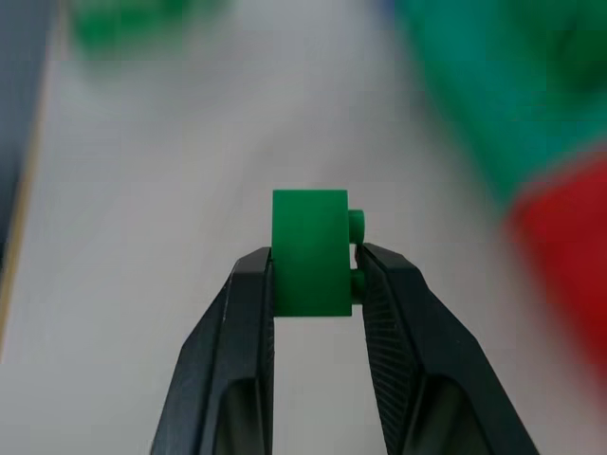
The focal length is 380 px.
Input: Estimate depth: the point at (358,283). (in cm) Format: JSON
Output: {"result_cm": 9.1}
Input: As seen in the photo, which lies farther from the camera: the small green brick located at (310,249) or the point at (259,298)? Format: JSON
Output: {"result": "small green brick located at (310,249)"}
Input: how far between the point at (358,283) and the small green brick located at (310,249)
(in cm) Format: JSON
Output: {"result_cm": 1.4}
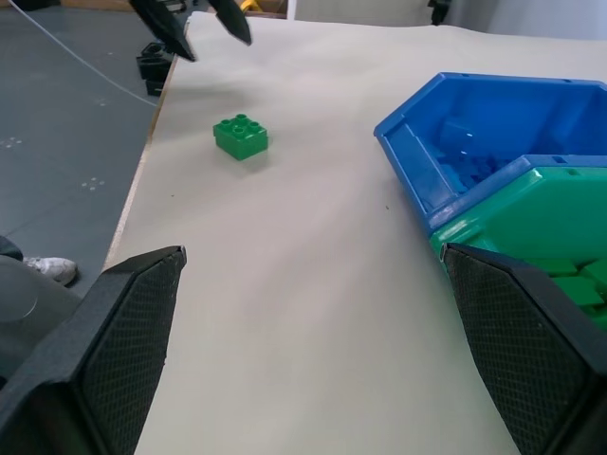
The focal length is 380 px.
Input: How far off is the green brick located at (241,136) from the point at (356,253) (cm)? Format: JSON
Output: {"result_cm": 13.2}
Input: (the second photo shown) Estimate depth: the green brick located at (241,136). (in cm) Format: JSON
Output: {"result_cm": 29.2}
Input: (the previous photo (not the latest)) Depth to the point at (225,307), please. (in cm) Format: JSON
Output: {"result_cm": 6.9}
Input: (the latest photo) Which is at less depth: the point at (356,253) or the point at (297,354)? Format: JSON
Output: {"result": "point at (297,354)"}
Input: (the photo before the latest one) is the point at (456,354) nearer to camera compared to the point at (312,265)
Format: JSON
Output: {"result": true}
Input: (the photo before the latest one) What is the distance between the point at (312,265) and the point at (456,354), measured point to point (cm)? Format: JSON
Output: {"result_cm": 3.9}
